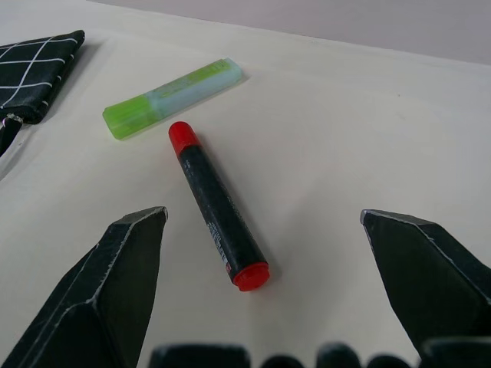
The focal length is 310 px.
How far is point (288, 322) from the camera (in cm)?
14.4
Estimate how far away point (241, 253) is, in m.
0.155
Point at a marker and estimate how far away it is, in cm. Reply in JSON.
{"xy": [219, 205], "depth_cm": 17.6}
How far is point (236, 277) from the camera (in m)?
0.150
